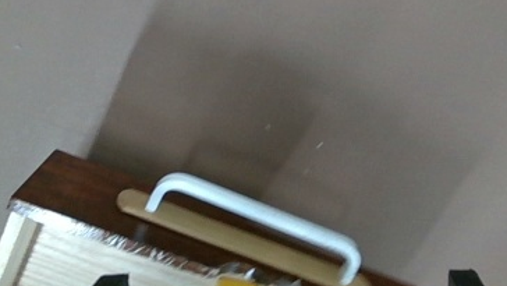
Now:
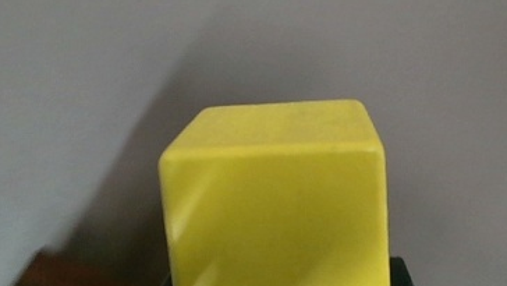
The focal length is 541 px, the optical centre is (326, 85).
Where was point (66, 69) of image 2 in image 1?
[69, 12]
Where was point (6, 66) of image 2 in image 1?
[23, 14]
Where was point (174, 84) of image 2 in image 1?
[156, 18]
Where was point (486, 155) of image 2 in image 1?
[431, 61]
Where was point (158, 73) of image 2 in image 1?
[142, 10]
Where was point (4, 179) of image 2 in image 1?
[36, 104]
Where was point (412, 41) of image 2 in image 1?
out of view
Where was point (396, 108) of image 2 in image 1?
[345, 25]
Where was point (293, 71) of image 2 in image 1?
[252, 0]
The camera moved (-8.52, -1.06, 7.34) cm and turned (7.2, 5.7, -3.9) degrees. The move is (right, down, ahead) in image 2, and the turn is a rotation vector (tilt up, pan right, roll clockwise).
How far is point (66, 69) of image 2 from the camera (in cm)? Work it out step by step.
In image 1: (69, 12)
Lens distortion: small
Without the rotation = (69, 12) rotated by (-7.2, -5.7, 3.9) degrees = (7, 58)
Disparity in x = 7 − 66 = -59 px
Pixels from centre = 7 − 326 = -319 px
Depth = (focal length × move right − pixels from centre × move ahead) ÷ disparity = (541 × (-8.52) − (-319) × 7.34) ÷ (-59) = (-4609.32 − (-2341.46)) ÷ (-59) = -2267.86 ÷ (-59) = 38.4 cm
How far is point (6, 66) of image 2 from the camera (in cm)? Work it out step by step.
In image 1: (23, 14)
Lens distortion: small
Without the rotation = (23, 14) rotated by (-7.2, -5.7, 3.9) degrees = (-44, 57)
Disparity in x = -44 − 6 = -50 px
Pixels from centre = -44 − 326 = -370 px
Depth = (focal length × move right − pixels from centre × move ahead) ÷ disparity = (541 × (-8.52) − (-370) × 7.34) ÷ (-50) = (-4609.32 − (-2715.8)) ÷ (-50) = -1893.52 ÷ (-50) = 37.9 cm
